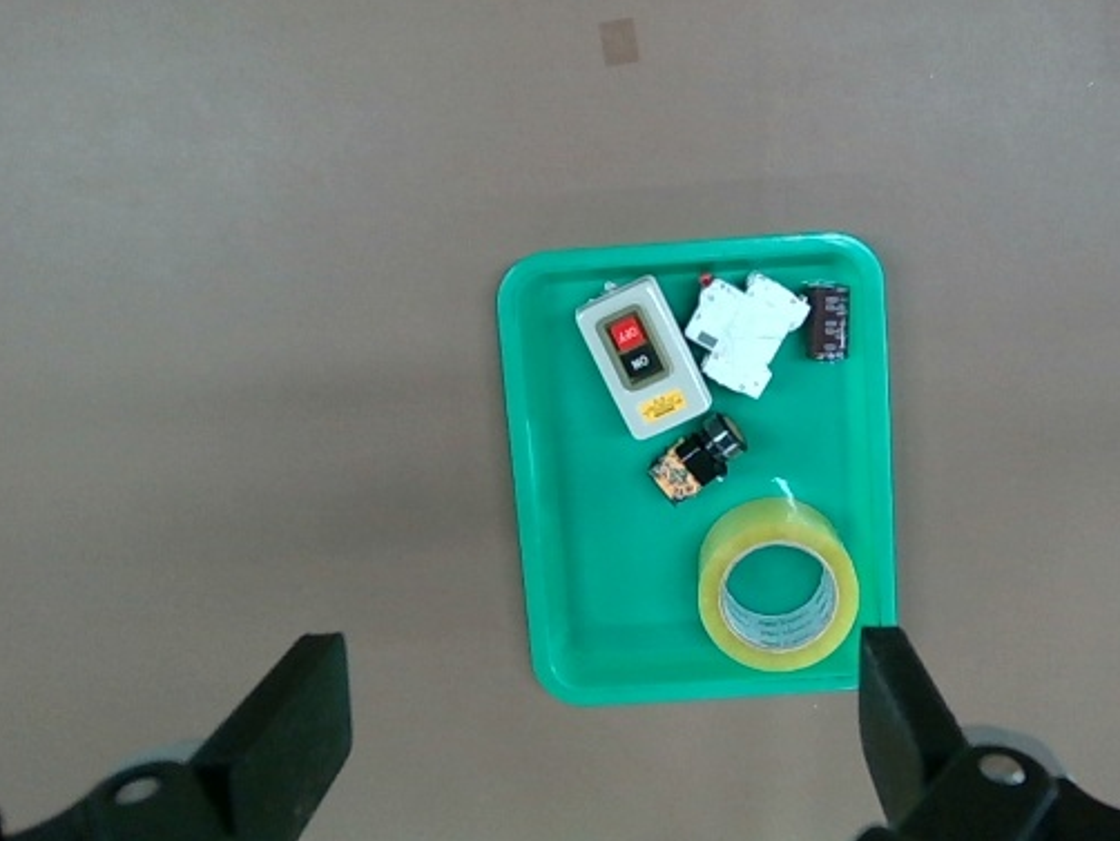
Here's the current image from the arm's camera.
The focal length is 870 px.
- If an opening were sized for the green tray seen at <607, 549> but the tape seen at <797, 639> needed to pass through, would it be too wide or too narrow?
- Too wide.
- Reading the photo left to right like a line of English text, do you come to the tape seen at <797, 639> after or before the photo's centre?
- After.
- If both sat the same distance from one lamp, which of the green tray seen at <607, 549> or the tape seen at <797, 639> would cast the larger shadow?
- The green tray.
